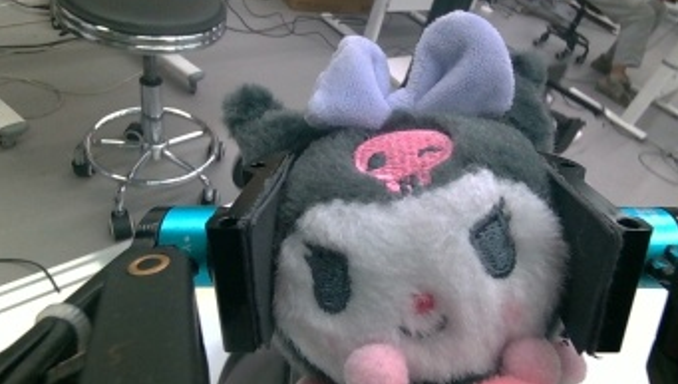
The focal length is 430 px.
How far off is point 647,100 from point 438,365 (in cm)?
273.7

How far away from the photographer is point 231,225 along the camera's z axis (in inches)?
3.10

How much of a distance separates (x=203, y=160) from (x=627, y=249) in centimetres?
128.4

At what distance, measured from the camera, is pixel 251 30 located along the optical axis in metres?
2.057

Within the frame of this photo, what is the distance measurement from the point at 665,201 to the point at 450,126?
2.286 metres

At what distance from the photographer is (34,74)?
145.6 centimetres

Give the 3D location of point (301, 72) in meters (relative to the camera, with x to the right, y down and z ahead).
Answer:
(-0.160, -0.518, 1.877)

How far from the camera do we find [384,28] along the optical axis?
2.454 meters

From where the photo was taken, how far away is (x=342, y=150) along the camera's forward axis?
9.4 cm

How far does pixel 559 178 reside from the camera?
0.087 meters

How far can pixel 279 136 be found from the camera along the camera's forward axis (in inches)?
4.25

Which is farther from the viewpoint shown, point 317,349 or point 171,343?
point 317,349

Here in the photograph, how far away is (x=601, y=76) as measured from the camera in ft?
9.441

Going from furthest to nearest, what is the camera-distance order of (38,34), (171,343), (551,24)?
(551,24) → (38,34) → (171,343)

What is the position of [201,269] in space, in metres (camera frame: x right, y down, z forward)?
(-0.026, 0.015, 0.085)

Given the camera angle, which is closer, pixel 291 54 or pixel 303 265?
pixel 303 265

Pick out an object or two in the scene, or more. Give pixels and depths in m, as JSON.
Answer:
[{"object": "plush toy", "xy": [416, 271], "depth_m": 0.078}]

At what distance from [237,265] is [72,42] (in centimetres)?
191.4
